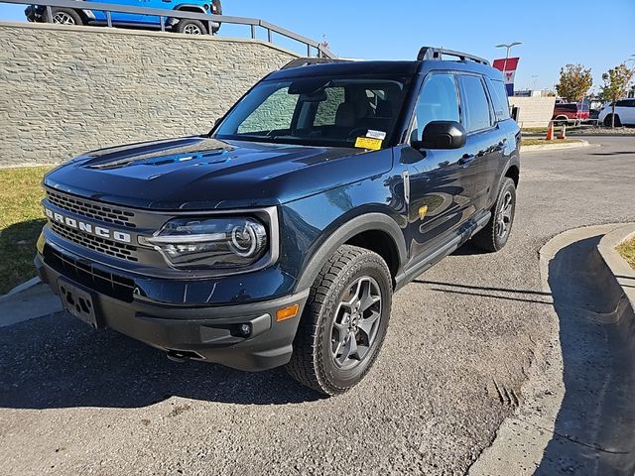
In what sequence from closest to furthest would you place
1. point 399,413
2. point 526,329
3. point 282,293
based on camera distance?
point 282,293 < point 399,413 < point 526,329

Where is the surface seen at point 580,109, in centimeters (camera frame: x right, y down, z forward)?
(2250, -1098, 3884)

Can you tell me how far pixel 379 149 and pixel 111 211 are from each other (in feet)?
5.35

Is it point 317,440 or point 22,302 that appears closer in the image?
point 317,440

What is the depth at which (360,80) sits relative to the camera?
3439mm

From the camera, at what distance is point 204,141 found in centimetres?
352

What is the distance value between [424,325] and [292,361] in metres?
1.51

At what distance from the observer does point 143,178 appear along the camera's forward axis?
228 centimetres

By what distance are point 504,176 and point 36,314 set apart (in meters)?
4.78

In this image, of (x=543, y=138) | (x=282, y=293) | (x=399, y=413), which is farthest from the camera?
(x=543, y=138)

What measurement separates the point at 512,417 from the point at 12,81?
12975mm

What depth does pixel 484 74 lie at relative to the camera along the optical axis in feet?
15.5

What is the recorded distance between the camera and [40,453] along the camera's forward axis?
225 cm

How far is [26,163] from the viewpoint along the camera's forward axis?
1148 cm

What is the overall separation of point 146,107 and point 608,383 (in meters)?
12.9

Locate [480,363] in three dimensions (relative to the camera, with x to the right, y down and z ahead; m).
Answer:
(1.09, 0.84, 3.04)

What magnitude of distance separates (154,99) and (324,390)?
1235 cm

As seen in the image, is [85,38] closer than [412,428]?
No

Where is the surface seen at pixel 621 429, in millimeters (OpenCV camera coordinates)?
(1605, 1013, 2400)

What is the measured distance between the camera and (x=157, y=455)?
2.24 m

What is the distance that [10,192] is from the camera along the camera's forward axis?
7383 mm

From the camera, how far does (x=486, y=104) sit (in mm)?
4637

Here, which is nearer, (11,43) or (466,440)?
(466,440)
